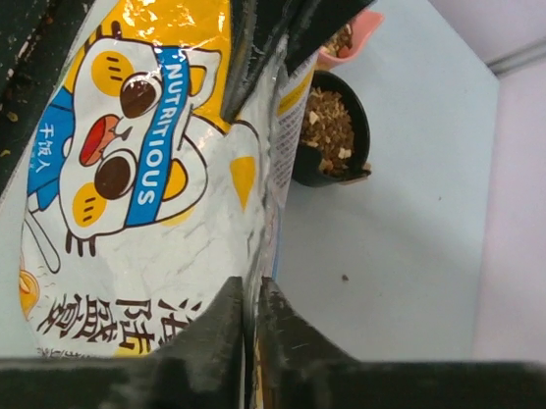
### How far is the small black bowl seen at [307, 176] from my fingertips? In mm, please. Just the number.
336

